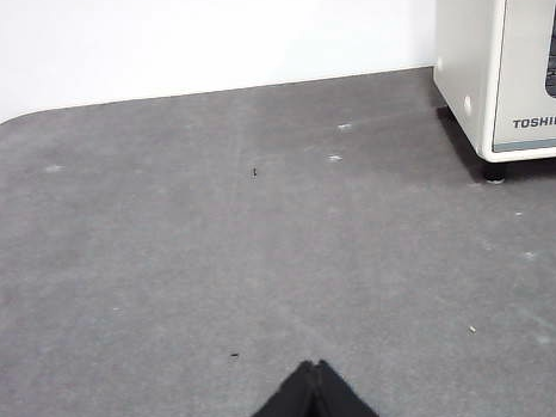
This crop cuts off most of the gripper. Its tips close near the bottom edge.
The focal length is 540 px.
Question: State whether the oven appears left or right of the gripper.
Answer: right

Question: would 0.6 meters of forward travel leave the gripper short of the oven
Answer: no

